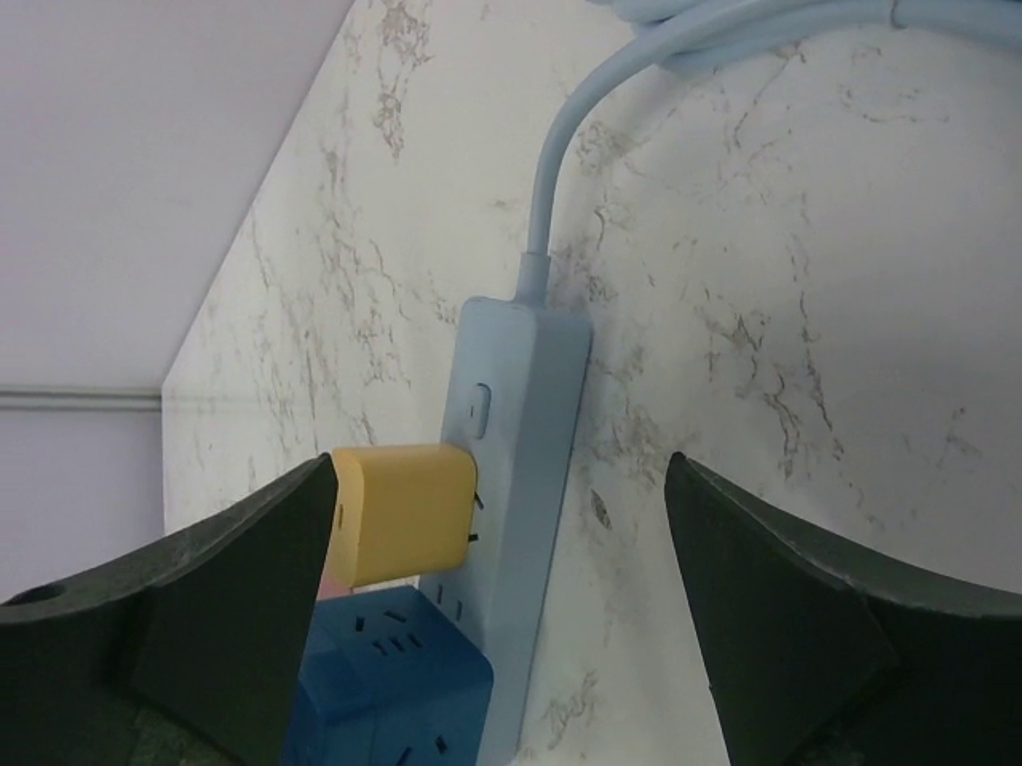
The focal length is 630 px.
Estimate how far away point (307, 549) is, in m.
0.129
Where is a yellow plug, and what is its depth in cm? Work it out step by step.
Position in the image: (406, 498)
Endpoints: (400, 447), (400, 576)
Size in the image = 576 - 447 = 129 px
Actual size ≈ 4.2 cm
Distance from the camera = focal length · actual size / size in the image = 630 · 4.2 / 129 = 20.5 cm
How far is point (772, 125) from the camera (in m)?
0.162
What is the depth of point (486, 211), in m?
0.264
